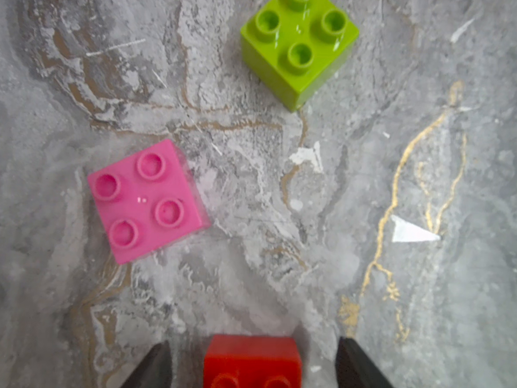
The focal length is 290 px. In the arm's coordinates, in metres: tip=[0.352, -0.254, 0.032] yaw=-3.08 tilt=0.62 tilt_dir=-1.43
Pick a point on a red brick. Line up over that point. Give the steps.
Red brick: pixel (251, 385)
Spot straight below the gripper: (254, 353)
Error right in the image ≈ -0.001 m
Error up in the image ≈ -0.007 m
Image right, in the arm's axes = (cos(yaw), sin(yaw)) = (cos(-3.08), sin(-3.08)) = (-0.998, -0.062)
Image up, in the arm's axes = (-sin(yaw), cos(yaw)) = (0.062, -0.998)
Move = error right * image right + error up * image up = -0.001 * (-0.998, -0.062) + (-0.007) * (0.062, -0.998) = (0.001, 0.007) m
Goal = tip + move = (0.352, -0.254) + (0.001, 0.007) = (0.353, -0.247) m
Length of the move = sqrt(0.001^2 + 0.007^2) = 0.007 m
Lined up before the move (within 0.02 m)? 0.007 < 0.02, so yes
